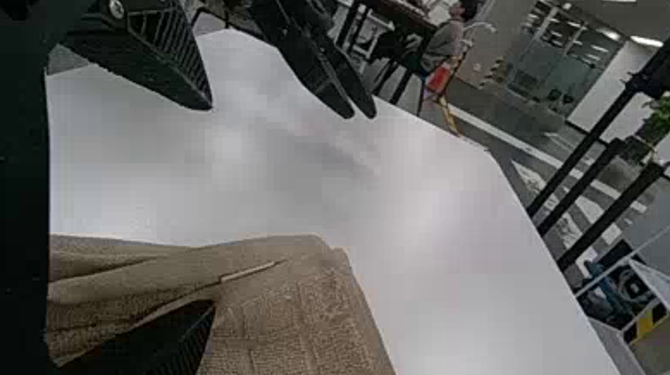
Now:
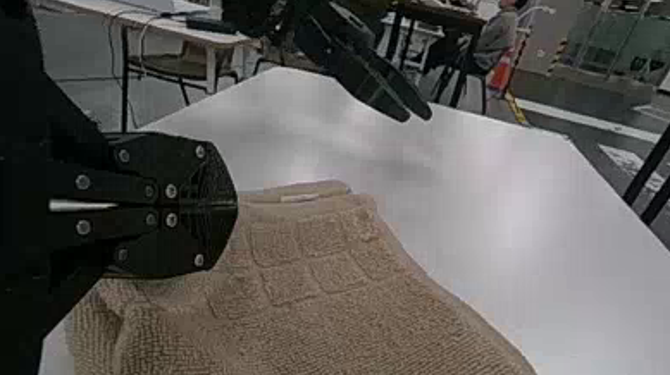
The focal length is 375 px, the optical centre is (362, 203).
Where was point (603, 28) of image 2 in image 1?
[532, 56]
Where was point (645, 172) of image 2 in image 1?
[545, 193]
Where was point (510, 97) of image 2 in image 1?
[444, 102]
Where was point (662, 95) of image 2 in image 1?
[568, 127]
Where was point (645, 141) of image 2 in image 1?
[548, 165]
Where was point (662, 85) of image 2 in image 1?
[569, 117]
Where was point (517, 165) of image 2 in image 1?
[444, 174]
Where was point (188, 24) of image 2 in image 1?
out of view
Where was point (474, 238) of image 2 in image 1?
[399, 238]
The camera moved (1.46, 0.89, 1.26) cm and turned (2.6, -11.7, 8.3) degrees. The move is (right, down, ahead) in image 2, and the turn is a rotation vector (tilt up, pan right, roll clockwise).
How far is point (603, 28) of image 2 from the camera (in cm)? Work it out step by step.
Same point in image 1: (532, 56)
Lens distortion: small
Corrected for the turn = (532, 56) rotated by (-2.6, 11.7, -8.3) degrees = (605, 28)
Parallax in x = 605 − 603 = 2 px, too small to triangulate
Depth ≈ 569.7 cm
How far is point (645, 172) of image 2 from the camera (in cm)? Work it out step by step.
Same point in image 1: (545, 193)
Lens distortion: small
Corrected for the turn = (545, 193) rotated by (-2.6, 11.7, -8.3) degrees = (648, 174)
Parallax in x = 648 − 645 = 3 px, too small to triangulate
Depth ≈ 169.6 cm
